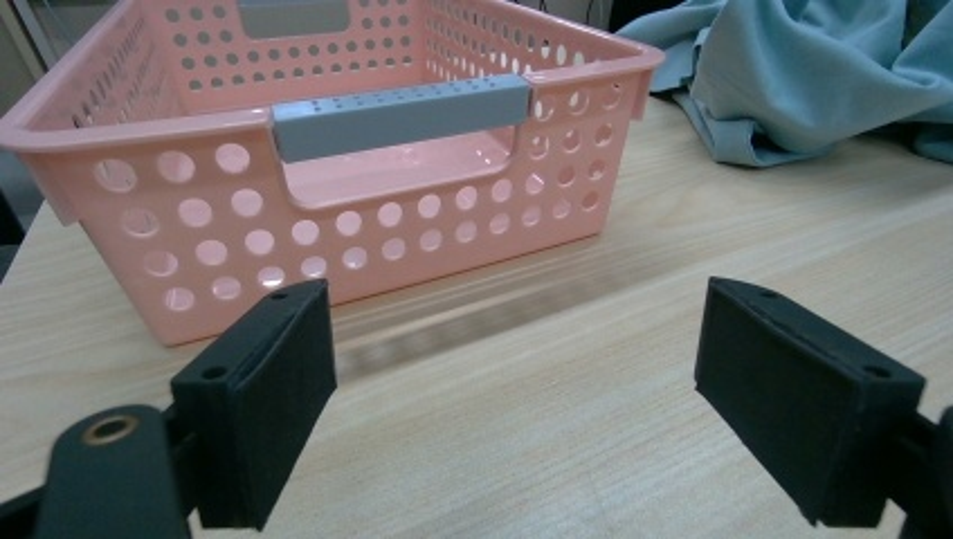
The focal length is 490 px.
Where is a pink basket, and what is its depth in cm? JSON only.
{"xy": [140, 131], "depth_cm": 12.5}
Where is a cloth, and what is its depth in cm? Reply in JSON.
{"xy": [790, 72], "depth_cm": 26.2}
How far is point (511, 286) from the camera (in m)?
0.205
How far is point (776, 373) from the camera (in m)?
0.076
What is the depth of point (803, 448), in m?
0.071
